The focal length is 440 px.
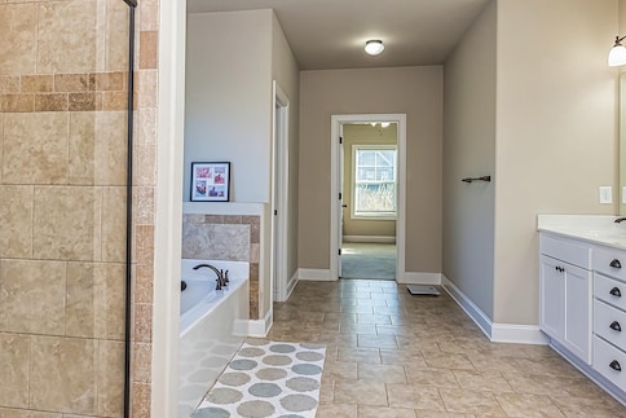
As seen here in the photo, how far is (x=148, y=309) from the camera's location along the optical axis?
1595 millimetres

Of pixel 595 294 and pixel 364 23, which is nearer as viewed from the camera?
pixel 595 294

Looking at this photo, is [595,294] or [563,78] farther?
[563,78]

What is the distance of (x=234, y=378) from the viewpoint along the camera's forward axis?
2617 millimetres

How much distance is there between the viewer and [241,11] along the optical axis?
3646 mm

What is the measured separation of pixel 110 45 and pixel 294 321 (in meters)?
2.82

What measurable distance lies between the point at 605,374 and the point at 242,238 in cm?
240

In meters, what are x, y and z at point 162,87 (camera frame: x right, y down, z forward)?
(-0.56, -0.45, 1.58)

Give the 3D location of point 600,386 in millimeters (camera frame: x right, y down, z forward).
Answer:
(1666, 1032, 2721)

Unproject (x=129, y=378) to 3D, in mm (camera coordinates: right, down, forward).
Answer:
(-683, 631, 1595)

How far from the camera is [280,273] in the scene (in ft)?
14.8

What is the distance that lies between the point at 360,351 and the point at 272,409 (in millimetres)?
1033

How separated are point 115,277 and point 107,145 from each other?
0.49 m

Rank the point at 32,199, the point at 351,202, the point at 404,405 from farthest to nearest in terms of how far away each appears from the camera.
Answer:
the point at 351,202 → the point at 404,405 → the point at 32,199

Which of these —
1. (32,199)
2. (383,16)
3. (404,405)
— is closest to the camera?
(32,199)

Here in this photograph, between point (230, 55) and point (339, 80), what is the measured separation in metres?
2.23

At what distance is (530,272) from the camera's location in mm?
3446

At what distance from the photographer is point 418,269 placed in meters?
5.59

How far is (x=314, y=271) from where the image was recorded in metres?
5.64

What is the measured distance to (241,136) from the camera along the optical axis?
3.63 m

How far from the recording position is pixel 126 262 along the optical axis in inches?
62.8

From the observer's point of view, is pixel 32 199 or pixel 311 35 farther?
pixel 311 35

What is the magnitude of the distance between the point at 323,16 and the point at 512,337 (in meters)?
3.03
